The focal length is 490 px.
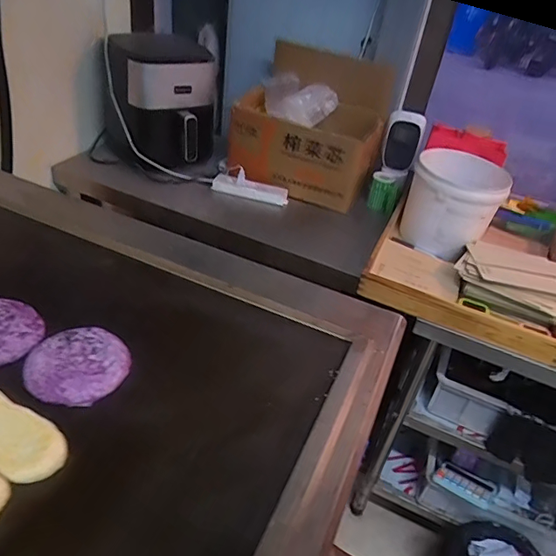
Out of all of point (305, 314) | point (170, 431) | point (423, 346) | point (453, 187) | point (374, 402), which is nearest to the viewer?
point (170, 431)

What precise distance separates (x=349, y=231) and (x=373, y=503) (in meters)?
0.833

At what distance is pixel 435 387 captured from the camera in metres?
1.110

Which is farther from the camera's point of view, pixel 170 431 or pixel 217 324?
pixel 217 324

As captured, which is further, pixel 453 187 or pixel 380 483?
pixel 380 483

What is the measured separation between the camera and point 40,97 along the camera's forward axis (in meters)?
1.207

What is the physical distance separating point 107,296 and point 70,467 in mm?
264

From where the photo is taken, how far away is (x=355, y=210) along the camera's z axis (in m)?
1.293

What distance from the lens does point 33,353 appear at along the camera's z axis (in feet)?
1.949

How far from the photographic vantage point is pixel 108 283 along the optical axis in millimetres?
725

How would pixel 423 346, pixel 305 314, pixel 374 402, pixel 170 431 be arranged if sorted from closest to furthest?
pixel 170 431
pixel 374 402
pixel 305 314
pixel 423 346

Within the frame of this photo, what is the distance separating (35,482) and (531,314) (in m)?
0.846

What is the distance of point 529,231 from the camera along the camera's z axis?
117.5 cm

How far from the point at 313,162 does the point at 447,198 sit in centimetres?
35.1

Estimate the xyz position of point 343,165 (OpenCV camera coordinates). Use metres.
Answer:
(0.158, -0.273, 1.191)

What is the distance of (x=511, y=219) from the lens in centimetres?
119.7

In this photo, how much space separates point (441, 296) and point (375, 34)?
29.82 inches

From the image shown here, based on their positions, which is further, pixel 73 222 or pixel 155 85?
pixel 155 85

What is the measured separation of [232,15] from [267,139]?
545 mm

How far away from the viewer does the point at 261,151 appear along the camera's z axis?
1.281 meters

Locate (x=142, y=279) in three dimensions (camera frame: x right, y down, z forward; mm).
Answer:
(-207, 2, 749)

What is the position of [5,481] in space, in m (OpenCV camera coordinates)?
(-0.261, 0.195, 0.469)

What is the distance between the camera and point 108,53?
4.051 feet
